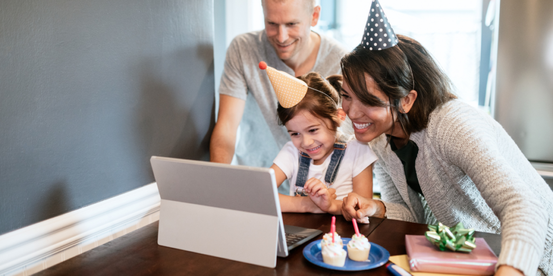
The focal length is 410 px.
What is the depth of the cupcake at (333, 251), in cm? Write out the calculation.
Endpoints: (335, 241), (335, 266)
Physical size ≈ 5.4 cm
Apparent size = 266 − 241 = 25 px
Distance from the camera = focal length × physical size / apparent size = 410 × 5.4 / 25 = 88.6 cm
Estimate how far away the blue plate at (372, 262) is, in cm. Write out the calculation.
Endpoints: (302, 254), (389, 254)
Physical size ≈ 19.2 cm
Apparent size = 389 − 302 = 87 px
Distance from the camera = focal length × physical size / apparent size = 410 × 19.2 / 87 = 90.5 cm
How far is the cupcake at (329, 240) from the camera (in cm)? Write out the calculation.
Endpoints: (320, 240), (342, 240)
Physical size ≈ 4.9 cm
Apparent size = 342 − 320 = 22 px
Distance from the camera = focal length × physical size / apparent size = 410 × 4.9 / 22 = 91.3 cm
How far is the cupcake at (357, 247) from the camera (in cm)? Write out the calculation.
Endpoints: (359, 234), (359, 261)
Physical size ≈ 6.0 cm
Apparent size = 261 − 234 = 27 px
Distance from the camera = focal length × physical size / apparent size = 410 × 6.0 / 27 = 91.1 cm
